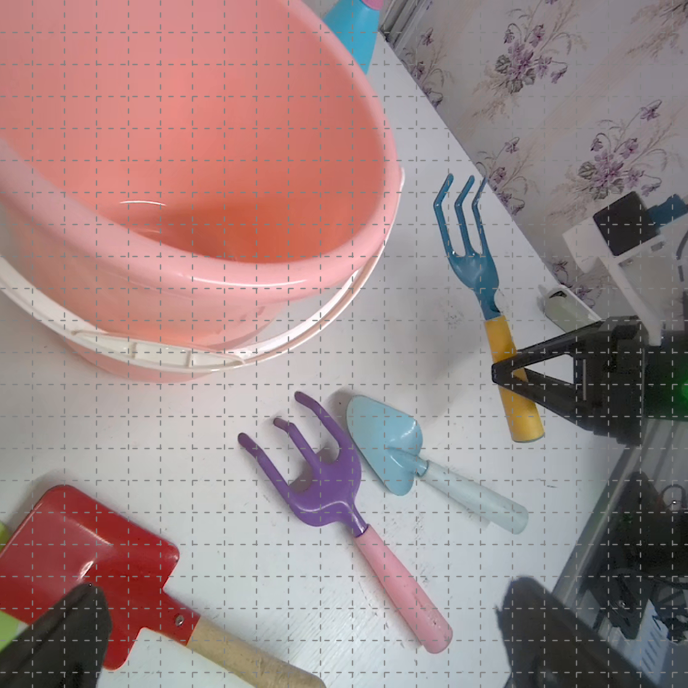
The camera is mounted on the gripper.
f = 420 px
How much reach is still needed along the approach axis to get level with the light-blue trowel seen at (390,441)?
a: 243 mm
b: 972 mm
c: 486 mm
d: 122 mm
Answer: a: 243 mm
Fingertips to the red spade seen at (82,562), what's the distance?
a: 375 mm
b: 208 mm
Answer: b: 208 mm
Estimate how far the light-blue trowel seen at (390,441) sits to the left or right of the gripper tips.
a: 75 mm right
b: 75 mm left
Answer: a: 75 mm right
